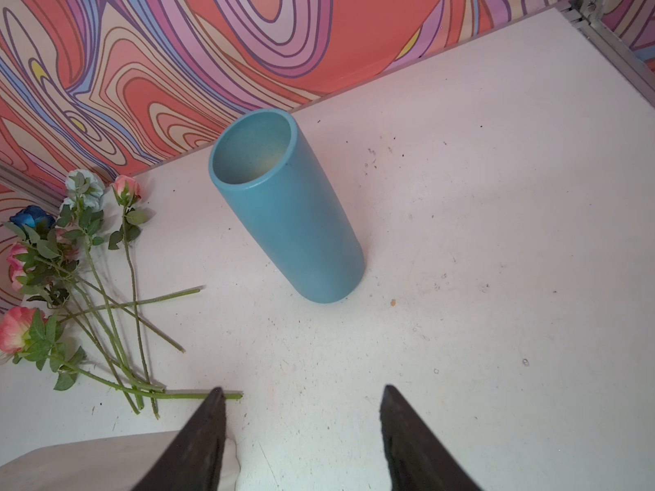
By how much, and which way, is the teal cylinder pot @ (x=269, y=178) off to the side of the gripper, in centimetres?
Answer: Left 2.2 cm
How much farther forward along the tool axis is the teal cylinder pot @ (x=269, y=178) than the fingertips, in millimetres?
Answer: Approx. 115 mm
